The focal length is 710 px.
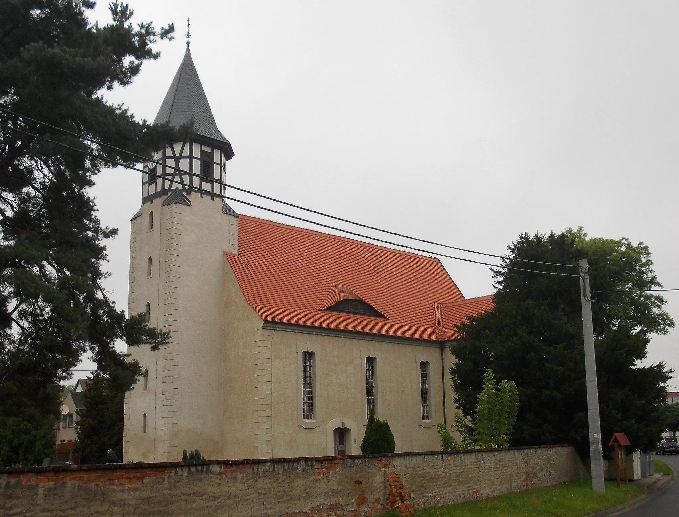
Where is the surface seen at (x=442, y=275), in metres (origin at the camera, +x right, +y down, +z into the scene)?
(5.81, 0.96, 40.38)

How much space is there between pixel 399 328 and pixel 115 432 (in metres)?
15.9

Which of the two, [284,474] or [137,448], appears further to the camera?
[137,448]

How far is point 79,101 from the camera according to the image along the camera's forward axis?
49.5 ft

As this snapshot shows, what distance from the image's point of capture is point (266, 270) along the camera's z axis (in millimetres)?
29703

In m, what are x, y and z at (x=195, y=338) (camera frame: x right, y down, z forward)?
(-5.48, 3.03, 27.11)

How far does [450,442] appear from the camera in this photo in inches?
1017

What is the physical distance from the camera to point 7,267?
49.8 ft

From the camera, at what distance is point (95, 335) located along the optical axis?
16828 millimetres

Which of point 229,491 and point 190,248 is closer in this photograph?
point 229,491

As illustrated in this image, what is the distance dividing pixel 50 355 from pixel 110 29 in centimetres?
759

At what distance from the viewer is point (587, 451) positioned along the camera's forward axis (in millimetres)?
25297

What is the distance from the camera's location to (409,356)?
32406mm

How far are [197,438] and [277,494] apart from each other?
14.8 m

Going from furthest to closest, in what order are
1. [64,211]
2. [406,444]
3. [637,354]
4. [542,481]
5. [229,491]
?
1. [406,444]
2. [637,354]
3. [542,481]
4. [64,211]
5. [229,491]

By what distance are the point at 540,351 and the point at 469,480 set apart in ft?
31.6

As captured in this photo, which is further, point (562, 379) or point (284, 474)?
point (562, 379)

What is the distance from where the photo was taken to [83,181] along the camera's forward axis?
54.3 feet

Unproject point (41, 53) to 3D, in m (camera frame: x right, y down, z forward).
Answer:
(-5.97, -4.11, 14.30)

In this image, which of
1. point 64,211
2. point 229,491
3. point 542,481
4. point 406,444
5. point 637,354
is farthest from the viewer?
point 406,444

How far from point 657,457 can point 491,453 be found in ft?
144

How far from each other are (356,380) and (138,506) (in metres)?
19.6

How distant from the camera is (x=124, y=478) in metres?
10.2
